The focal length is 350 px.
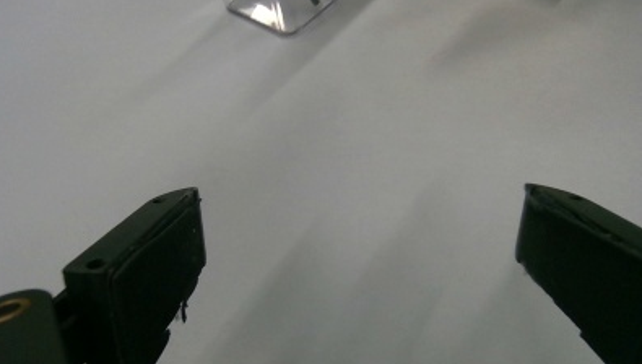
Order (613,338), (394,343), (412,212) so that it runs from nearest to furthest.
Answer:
(613,338), (394,343), (412,212)

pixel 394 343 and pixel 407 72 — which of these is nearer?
pixel 394 343

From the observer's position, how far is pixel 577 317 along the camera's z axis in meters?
0.073

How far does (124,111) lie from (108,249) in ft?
0.488

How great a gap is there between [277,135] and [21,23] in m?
0.217

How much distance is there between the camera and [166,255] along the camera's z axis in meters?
0.074

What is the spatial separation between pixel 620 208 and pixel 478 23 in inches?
4.63

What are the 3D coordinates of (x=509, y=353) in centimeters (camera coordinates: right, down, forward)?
(6.0, 5.5, 11.2)

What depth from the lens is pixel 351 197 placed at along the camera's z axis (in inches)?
5.76

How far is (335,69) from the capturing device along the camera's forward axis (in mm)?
185

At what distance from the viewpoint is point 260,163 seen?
16.0 centimetres

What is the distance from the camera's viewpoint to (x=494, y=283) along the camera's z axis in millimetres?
123

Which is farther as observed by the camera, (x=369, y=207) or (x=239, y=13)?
(x=239, y=13)

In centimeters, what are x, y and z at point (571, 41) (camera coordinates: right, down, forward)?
(12.7, -7.2, 17.7)

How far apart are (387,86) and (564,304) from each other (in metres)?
0.125

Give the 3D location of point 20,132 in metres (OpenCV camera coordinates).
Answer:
(-0.161, -0.027, 0.188)

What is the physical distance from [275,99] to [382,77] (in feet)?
0.182

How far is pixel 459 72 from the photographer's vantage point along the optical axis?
175 mm

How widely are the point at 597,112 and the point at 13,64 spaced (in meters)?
0.323

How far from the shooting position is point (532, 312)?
0.117 m

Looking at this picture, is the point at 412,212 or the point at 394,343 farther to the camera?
the point at 412,212

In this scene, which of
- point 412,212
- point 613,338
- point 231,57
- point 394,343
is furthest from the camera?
point 231,57

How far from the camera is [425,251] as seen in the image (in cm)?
13.2
